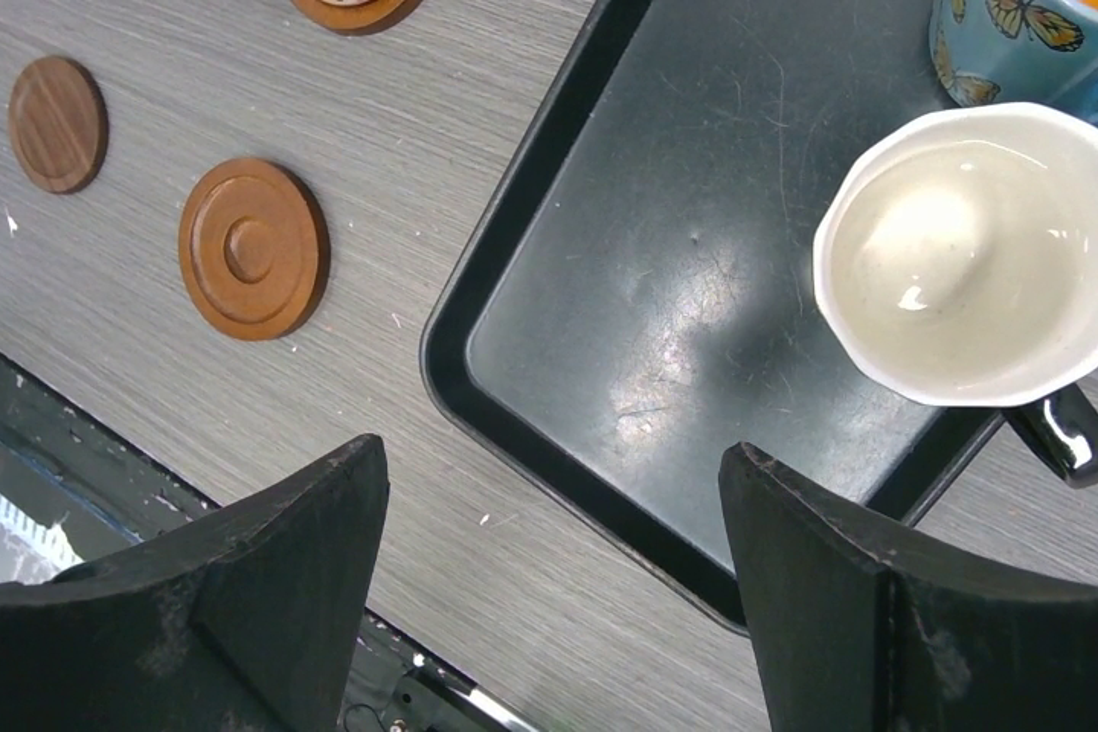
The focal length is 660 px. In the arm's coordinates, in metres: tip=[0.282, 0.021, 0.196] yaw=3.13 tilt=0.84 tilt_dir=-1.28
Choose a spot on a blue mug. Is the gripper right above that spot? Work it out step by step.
Blue mug: at (1056, 75)
Where the gripper would land: (677, 380)
Gap right in the image ≈ 0.125 m
Gap up in the image ≈ 0.102 m
Image right, in the arm's axes = (cos(yaw), sin(yaw)) = (cos(3.13), sin(3.13)) = (-1.000, 0.012)
Image up, in the arm's axes = (-sin(yaw), cos(yaw)) = (-0.012, -1.000)
Move = gap right · image right + gap up · image up = 0.125 · (-1.000, 0.012) + 0.102 · (-0.012, -1.000) = (-0.126, -0.100) m
Goal = tip + move = (0.282, 0.021) + (-0.126, -0.100) = (0.156, -0.079) m
Distance to move = √((-0.126)² + (-0.100)²) = 0.161 m
Lined up (within 0.02 m)? 0.161 ≥ 0.02, so no
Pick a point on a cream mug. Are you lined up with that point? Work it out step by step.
Cream mug: at (985, 252)
Where the gripper would land: (677, 380)
Gap right in the image ≈ 0.126 m
Gap up in the image ≈ 0.057 m
Image right, in the arm's axes = (cos(yaw), sin(yaw)) = (cos(3.13), sin(3.13)) = (-1.000, 0.012)
Image up, in the arm's axes = (-sin(yaw), cos(yaw)) = (-0.012, -1.000)
Move = gap right · image right + gap up · image up = 0.126 · (-1.000, 0.012) + 0.057 · (-0.012, -1.000) = (-0.127, -0.055) m
Goal = tip + move = (0.282, 0.021) + (-0.127, -0.055) = (0.155, -0.034) m
Distance to move = √((-0.127)² + (-0.055)²) = 0.138 m
Lined up (within 0.02 m)? 0.138 ≥ 0.02, so no
